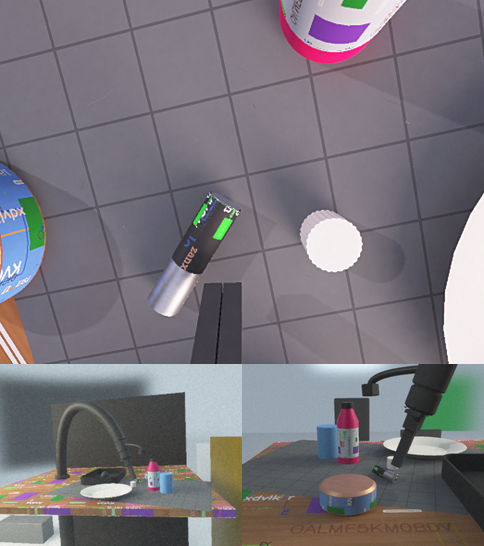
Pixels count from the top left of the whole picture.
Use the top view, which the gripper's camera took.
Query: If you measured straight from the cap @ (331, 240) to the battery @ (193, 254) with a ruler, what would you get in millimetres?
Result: 66 mm.
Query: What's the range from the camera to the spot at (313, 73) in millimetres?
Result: 146 mm.
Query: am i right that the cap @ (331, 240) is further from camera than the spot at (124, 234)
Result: No.
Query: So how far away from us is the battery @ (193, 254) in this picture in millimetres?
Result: 137 mm.
